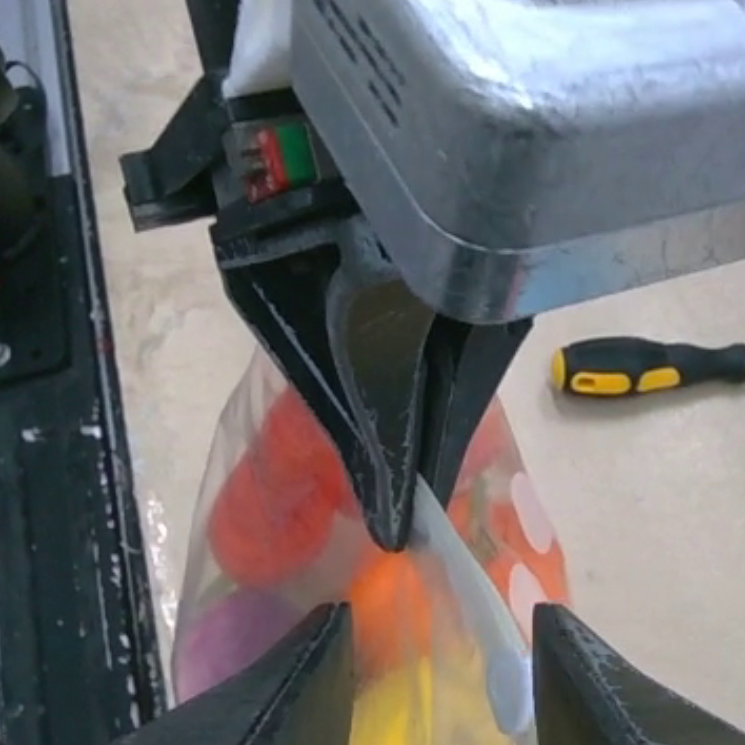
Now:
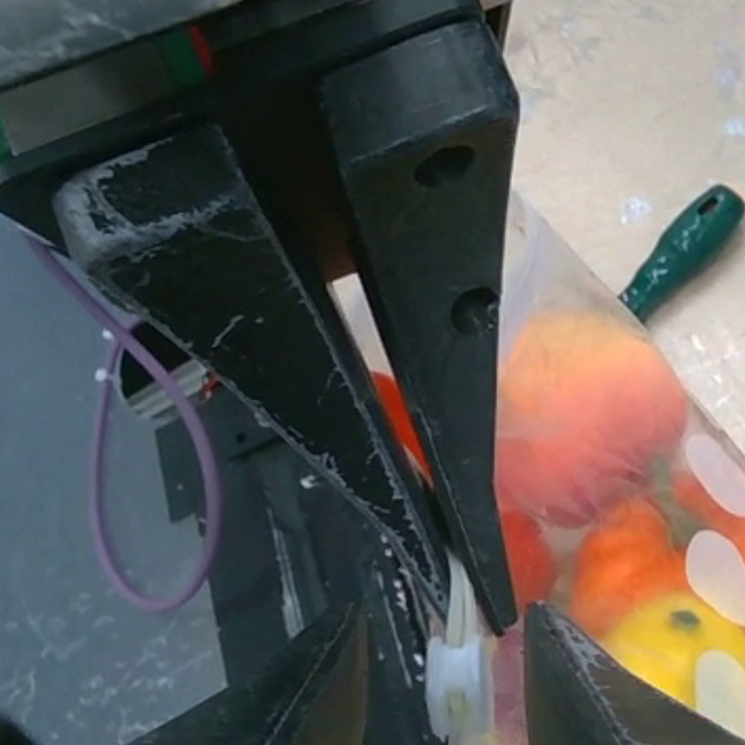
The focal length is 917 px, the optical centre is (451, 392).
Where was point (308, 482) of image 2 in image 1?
[31, 435]
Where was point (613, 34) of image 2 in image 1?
hidden
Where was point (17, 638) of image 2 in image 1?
out of view
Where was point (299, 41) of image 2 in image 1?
moved
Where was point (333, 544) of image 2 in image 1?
[48, 505]
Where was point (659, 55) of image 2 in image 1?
hidden
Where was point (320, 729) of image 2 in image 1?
on the gripper
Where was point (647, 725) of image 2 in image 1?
on the gripper
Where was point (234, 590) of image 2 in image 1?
out of view
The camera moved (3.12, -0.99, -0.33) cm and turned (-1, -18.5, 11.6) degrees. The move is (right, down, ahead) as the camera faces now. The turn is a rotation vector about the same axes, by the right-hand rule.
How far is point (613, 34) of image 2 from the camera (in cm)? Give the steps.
Match in image 1: hidden, so can't triangulate
Estimated depth ≈ 54.7 cm
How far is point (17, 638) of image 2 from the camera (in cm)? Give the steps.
Match in image 1: out of view, so can't triangulate
Estimated depth ≈ 56.0 cm
